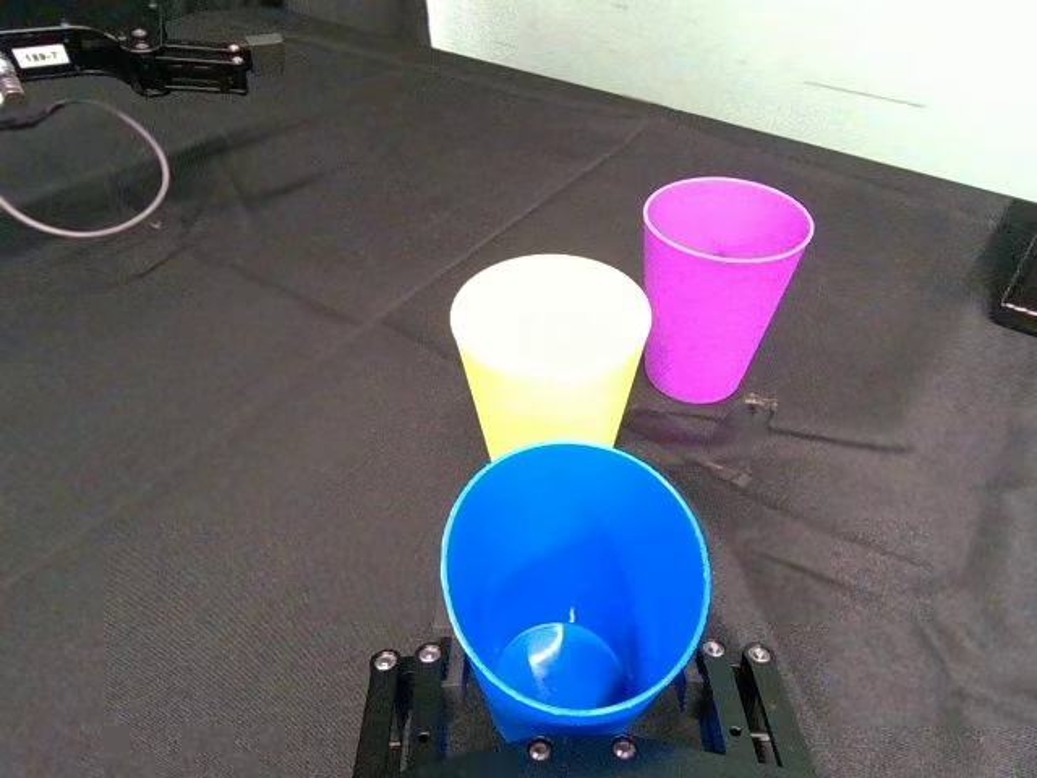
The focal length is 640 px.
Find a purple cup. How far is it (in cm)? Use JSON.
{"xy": [725, 284], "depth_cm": 23.1}
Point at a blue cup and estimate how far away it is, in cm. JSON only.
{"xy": [572, 589], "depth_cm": 18.7}
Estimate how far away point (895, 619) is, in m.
0.22
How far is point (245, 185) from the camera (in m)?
0.44
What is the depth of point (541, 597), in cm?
18.9
